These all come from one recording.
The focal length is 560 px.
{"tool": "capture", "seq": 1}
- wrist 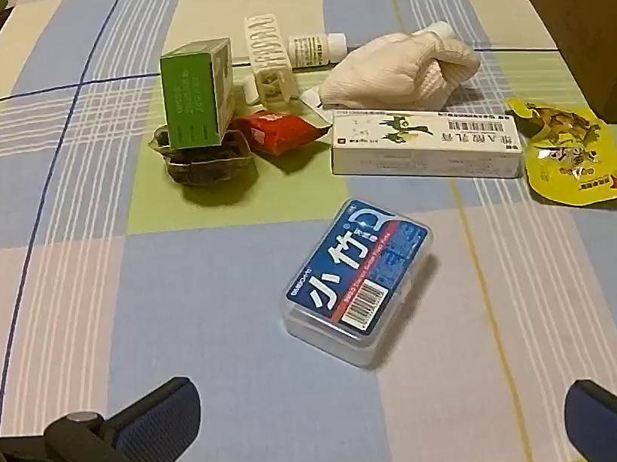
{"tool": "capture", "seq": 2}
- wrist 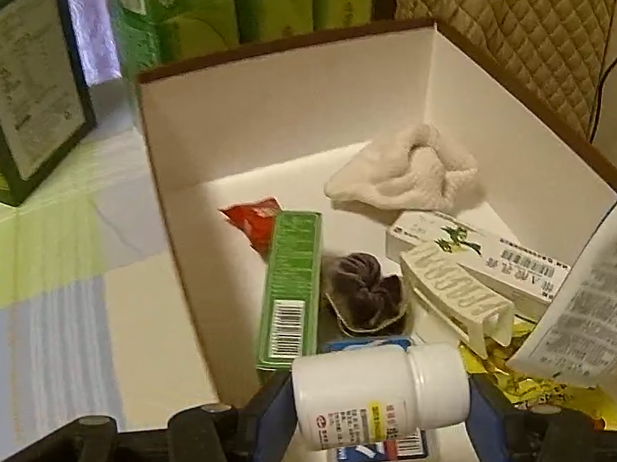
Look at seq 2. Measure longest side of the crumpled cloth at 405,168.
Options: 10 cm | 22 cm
10 cm

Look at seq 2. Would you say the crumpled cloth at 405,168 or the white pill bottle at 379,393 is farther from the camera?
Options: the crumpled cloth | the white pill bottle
the crumpled cloth

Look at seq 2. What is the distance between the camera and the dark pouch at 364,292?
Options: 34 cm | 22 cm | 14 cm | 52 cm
34 cm

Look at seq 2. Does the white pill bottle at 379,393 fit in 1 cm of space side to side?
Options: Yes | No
No

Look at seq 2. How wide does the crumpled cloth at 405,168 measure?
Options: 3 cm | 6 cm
6 cm

